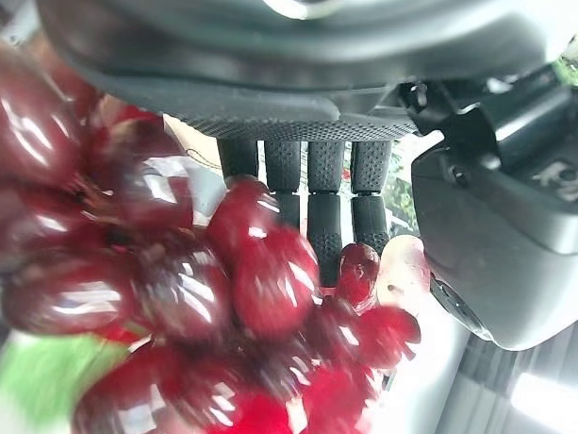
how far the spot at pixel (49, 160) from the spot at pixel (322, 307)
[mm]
73
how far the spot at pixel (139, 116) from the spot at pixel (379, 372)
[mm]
103
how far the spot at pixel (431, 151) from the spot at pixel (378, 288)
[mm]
43
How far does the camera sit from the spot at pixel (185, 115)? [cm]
6.2
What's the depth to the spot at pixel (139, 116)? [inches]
3.6
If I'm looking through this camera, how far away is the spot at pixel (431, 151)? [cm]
6.4
